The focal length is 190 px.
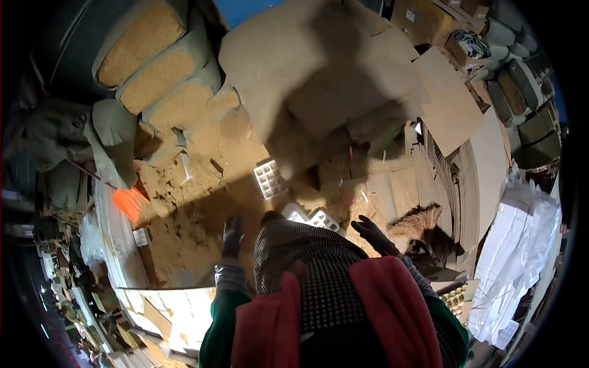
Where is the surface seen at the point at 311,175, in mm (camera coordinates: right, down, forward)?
(159, -37, 1204)

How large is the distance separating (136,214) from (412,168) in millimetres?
2897

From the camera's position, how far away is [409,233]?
1.053m

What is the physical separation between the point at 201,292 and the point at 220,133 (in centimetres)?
118.3

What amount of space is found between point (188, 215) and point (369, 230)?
1.516 metres

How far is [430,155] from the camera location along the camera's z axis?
91.6 cm

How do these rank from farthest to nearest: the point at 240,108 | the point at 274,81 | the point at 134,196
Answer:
1. the point at 134,196
2. the point at 240,108
3. the point at 274,81

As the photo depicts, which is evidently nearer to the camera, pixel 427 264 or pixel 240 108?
pixel 427 264

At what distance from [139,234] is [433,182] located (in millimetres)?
2799

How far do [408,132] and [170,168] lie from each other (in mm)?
2026

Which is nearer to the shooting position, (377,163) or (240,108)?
(377,163)

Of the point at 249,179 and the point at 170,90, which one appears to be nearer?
the point at 170,90

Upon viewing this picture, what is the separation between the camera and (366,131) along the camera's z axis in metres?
0.704

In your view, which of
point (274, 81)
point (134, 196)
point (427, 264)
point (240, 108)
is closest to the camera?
point (274, 81)

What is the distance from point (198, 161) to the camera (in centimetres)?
155.5

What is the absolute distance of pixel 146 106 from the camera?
32.61 inches

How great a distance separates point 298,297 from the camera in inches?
9.26

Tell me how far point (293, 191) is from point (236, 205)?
0.480m

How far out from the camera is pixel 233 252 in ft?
1.712

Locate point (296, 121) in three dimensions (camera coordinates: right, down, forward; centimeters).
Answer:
(4.6, -26.6, 81.8)

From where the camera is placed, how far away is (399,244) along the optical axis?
3.728 feet

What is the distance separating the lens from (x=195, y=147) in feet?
5.136

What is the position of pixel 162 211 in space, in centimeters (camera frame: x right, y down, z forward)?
(-121.7, 30.3, 154.3)
